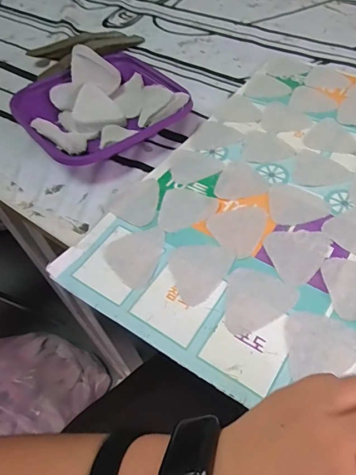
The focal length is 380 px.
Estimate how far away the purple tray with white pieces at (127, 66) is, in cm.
48.1
